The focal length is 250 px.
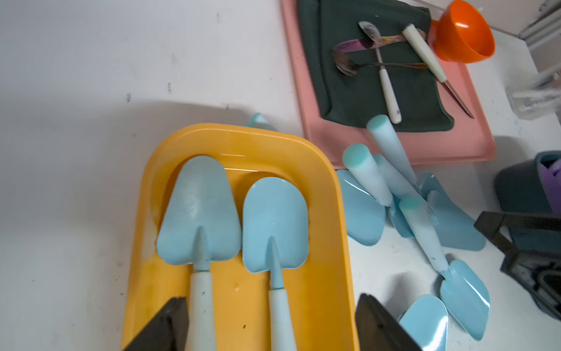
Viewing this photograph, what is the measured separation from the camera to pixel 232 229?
230 millimetres

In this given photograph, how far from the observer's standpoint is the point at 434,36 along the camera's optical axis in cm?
48.2

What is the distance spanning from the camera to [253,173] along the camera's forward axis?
26.0 centimetres

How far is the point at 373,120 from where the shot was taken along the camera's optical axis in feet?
0.98

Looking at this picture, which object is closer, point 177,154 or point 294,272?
point 177,154

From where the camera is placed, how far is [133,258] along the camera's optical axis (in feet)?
0.51

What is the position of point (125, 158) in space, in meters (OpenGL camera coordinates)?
(-0.144, 0.015, -0.225)

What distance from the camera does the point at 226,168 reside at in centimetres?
25.0

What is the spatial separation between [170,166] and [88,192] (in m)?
0.07

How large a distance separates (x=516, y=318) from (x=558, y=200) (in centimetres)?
20.1

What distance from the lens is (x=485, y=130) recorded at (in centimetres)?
46.2

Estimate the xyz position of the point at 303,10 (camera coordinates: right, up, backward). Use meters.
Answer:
(0.032, 0.215, -0.340)

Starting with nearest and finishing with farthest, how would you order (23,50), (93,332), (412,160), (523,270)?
1. (523,270)
2. (93,332)
3. (23,50)
4. (412,160)

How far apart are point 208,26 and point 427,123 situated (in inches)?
13.61

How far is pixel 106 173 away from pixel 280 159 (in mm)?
158

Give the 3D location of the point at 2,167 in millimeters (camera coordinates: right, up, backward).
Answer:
(-220, 6, -189)

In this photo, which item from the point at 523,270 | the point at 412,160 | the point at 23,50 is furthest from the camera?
the point at 412,160

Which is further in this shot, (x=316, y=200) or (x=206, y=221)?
(x=316, y=200)

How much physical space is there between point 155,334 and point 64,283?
17.5cm

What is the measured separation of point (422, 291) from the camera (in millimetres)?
327

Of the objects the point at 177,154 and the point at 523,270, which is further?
the point at 177,154

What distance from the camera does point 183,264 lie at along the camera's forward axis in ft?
0.70

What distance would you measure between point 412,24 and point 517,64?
405 mm
